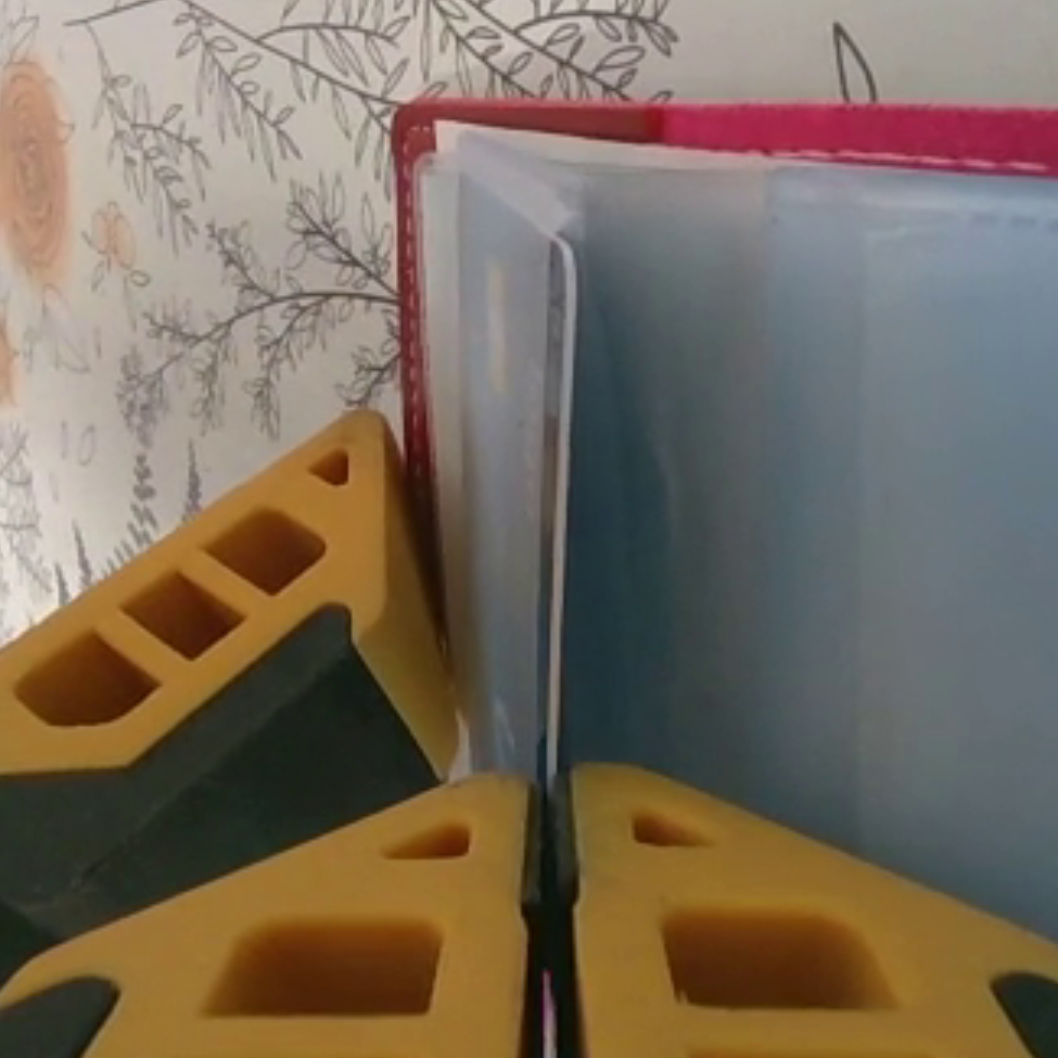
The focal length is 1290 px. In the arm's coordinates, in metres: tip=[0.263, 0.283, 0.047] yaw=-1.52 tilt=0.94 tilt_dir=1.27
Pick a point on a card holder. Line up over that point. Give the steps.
Card holder: at (965, 138)
Going straight down, the gripper lands at: (768, 745)
Error right in the image: about 0.014 m
Error up in the image: about 0.049 m
Image right, in the arm's axes = (cos(yaw), sin(yaw)) = (cos(-1.52), sin(-1.52)) = (0.051, -0.999)
Image up, in the arm's axes = (-sin(yaw), cos(yaw)) = (0.999, 0.051)
Move = error right * image right + error up * image up = 0.014 * (0.051, -0.999) + 0.049 * (0.999, 0.051) = (0.050, -0.011) m
New position = tip + move = (0.263, 0.283) + (0.050, -0.011) = (0.313, 0.272) m
Length of the move = sqrt(0.050^2 + (-0.011)^2) = 0.051 m
Already lined up (within 0.02 m)? 0.051 >= 0.02, so no
